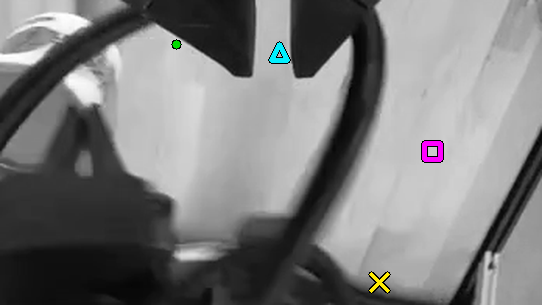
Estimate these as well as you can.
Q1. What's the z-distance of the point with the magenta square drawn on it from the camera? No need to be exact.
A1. 23 inches

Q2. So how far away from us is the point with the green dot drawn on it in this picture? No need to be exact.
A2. 22 inches

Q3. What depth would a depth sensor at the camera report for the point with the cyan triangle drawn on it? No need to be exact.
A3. 21 inches

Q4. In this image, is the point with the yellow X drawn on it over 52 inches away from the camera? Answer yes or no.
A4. No

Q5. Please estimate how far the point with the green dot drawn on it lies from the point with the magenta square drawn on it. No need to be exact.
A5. 12 inches

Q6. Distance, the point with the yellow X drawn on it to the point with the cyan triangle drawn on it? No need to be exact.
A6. 14 inches

